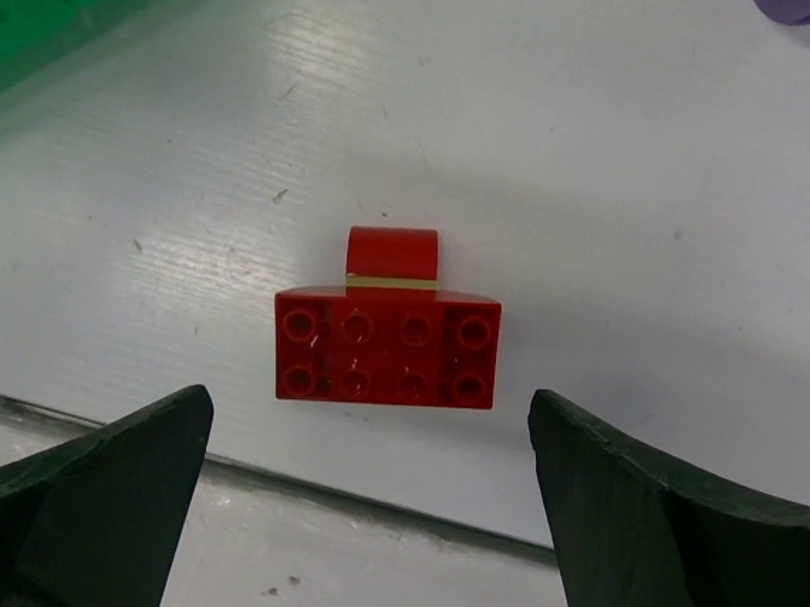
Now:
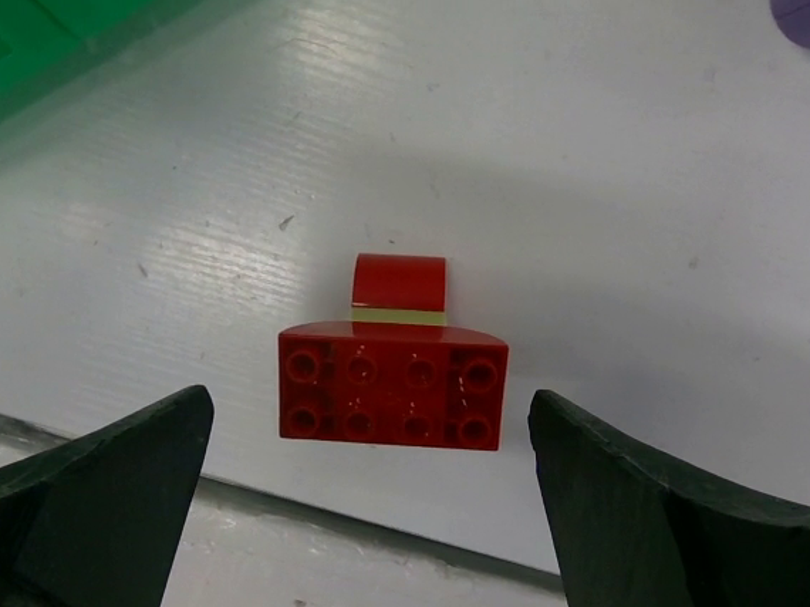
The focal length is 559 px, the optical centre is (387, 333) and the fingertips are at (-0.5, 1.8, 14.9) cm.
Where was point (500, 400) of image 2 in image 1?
[494, 357]
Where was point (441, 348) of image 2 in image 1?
[435, 307]
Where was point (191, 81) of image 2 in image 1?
[186, 56]
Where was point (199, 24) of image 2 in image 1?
out of view
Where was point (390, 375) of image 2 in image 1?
[385, 333]
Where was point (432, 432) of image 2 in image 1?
[427, 390]
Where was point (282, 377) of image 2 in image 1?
[278, 336]
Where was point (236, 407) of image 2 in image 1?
[231, 382]
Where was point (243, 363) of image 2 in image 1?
[238, 337]
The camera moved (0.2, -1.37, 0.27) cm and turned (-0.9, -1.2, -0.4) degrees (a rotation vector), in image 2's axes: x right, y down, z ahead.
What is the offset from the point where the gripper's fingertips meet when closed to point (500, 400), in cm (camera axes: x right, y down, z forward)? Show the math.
Same point in image 1: (494, 357)
Lens distortion: small
Corrected for the turn = (494, 357) rotated by (0.9, 1.2, 0.4) degrees = (506, 349)
Disparity in y = 349 - 400 = -51 px
Pixels from centre = 349 - 333 = 16 px
Depth = (focal length * move down - pixels from centre * move ahead) / disparity = (559 * (-1.37) - 16 * 0.27) / (-51) = (-765.83 - 4.32) / (-51) = -770.15 / (-51) = 15.1 cm
Right of the camera = (x - centre x) * depth / focal length = (500 - 387) * 15.1 / 559 = 3.1 cm
Down from the camera = (y - centre y) * depth / focal length = (400 - 333) * 15.1 / 559 = 1.8 cm
Offset = (right, down, depth) - fingertips = (3.1, 1.8, 15.1) - (-0.5, 1.8, 14.9) = (3.6, 0.0, 0.2) cm
Between the fingers? maybe
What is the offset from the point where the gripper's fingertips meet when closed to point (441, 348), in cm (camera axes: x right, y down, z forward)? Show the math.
Same point in image 1: (435, 307)
Lens distortion: small
Corrected for the turn = (435, 307) rotated by (0.9, 1.2, 0.4) degrees = (447, 299)
Disparity in y = 299 - 348 = -49 px
Pixels from centre = 299 - 333 = -34 px
Depth = (focal length * move down - pixels from centre * move ahead) / disparity = (559 * (-1.37) - (-34) * 0.27) / (-49) = (-765.83 - (-9.18)) / (-49) = -756.65 / (-49) = 15.4 cm
Right of the camera = (x - centre x) * depth / focal length = (441 - 387) * 15.4 / 559 = 1.5 cm
Down from the camera = (y - centre y) * depth / focal length = (348 - 333) * 15.4 / 559 = 0.4 cm
Offset = (right, down, depth) - fingertips = (1.5, 0.4, 15.4) - (-0.5, 1.8, 14.9) = (2.0, -1.4, 0.5) cm
Between the fingers? maybe
